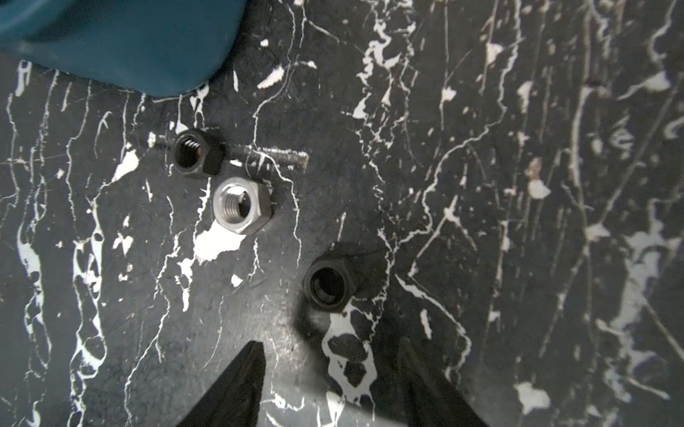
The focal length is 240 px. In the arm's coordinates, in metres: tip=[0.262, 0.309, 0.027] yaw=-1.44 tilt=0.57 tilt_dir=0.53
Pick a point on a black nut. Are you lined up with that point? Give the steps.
Black nut: pixel (329, 282)
Going straight down, the gripper lands at: (340, 338)
Error right in the image ≈ -0.005 m
Error up in the image ≈ 0.023 m
Image right, in the arm's axes = (cos(yaw), sin(yaw)) = (cos(-1.44), sin(-1.44)) = (0.130, -0.991)
Image up, in the arm's axes = (-sin(yaw), cos(yaw)) = (0.991, 0.130)
Move = error right × image right + error up × image up = -0.005 × (0.130, -0.991) + 0.023 × (0.991, 0.130) = (0.022, 0.008) m
Goal = tip + move = (0.262, 0.309) + (0.022, 0.008) = (0.284, 0.317) m
Length of the move = √(0.022² + 0.008²) = 0.023 m
Lined up (within 0.02 m)? 0.023 ≥ 0.02, so no
